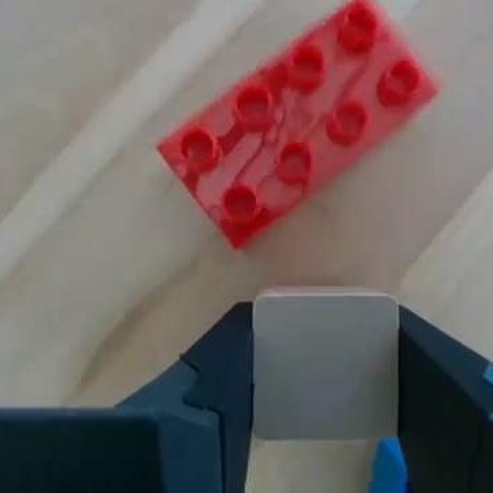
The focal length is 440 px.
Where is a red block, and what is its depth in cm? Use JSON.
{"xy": [285, 130], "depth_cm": 11.0}
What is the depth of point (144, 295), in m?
0.125
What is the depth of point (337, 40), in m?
0.111
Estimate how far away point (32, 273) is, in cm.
12.3
